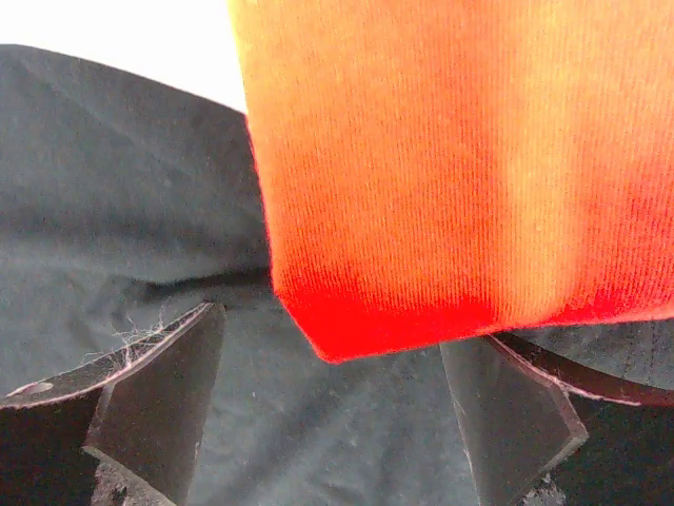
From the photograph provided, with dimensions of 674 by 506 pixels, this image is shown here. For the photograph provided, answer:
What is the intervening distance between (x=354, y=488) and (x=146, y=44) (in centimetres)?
20.0

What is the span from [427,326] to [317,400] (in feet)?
0.349

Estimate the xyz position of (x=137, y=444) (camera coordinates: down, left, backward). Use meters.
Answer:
(0.039, 0.041, -0.084)

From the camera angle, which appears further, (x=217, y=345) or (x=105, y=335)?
(x=105, y=335)

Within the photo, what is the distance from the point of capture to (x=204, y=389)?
125 millimetres

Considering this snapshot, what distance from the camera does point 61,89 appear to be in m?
0.135

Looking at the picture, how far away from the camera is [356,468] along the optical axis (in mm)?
188

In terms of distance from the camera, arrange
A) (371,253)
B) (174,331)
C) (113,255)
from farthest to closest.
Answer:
1. (113,255)
2. (174,331)
3. (371,253)

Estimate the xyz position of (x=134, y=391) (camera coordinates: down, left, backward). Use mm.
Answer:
(28, 41, -83)

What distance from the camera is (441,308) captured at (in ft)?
0.263

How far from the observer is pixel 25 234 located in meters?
0.157

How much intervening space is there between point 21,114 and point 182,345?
10.3 cm

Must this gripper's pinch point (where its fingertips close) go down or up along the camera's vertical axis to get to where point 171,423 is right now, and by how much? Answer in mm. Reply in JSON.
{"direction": "down", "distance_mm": 21}

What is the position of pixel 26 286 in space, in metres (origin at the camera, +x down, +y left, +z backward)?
(0.013, 0.126, -0.166)

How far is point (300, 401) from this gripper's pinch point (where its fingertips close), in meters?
0.051

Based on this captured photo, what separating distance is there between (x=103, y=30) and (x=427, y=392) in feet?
0.566

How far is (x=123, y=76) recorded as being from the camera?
0.432 feet

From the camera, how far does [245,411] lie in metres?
0.180

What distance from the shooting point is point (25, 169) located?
147 mm

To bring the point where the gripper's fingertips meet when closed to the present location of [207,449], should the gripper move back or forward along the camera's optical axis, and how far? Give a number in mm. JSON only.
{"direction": "forward", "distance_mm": 42}

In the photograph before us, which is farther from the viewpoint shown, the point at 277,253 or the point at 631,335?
the point at 631,335

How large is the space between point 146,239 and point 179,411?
73mm

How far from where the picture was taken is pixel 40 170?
0.146 m

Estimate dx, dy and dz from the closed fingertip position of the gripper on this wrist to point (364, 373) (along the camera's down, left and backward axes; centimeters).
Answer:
(2.8, -1.4, -1.8)

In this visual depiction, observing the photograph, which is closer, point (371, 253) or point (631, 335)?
point (371, 253)

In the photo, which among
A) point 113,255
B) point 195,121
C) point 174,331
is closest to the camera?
point 174,331

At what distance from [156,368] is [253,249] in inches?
2.53
